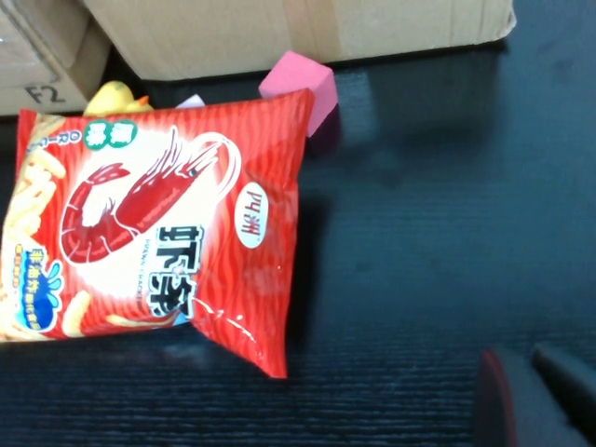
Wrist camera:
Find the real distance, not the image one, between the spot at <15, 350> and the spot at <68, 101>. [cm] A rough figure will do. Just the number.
19
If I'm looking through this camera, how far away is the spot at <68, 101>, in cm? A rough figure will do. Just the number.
43
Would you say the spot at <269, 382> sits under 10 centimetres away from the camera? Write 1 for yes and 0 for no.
0
